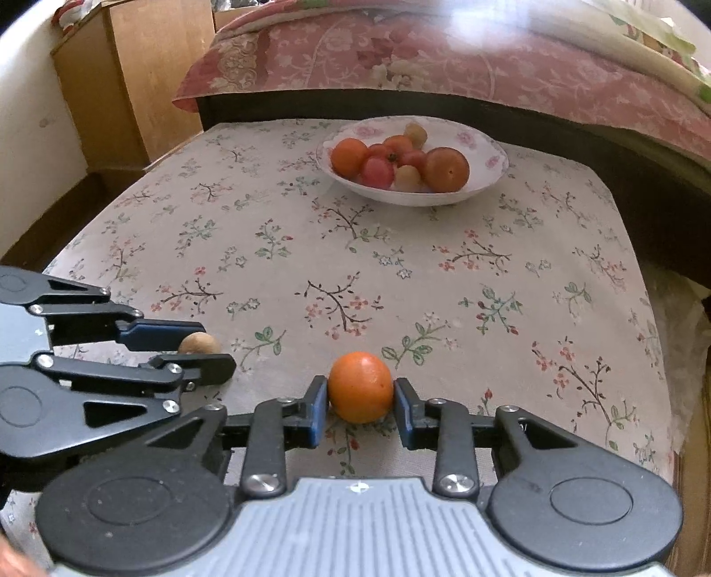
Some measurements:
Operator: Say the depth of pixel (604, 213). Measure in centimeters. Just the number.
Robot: 26.2
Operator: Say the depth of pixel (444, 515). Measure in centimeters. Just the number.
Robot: 4.9
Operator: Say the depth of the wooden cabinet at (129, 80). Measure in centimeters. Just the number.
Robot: 52.5
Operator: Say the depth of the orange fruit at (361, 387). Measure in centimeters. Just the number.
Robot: 13.0
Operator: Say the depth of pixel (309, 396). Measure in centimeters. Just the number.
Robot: 11.7
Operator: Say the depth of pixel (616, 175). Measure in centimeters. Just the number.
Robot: 31.2
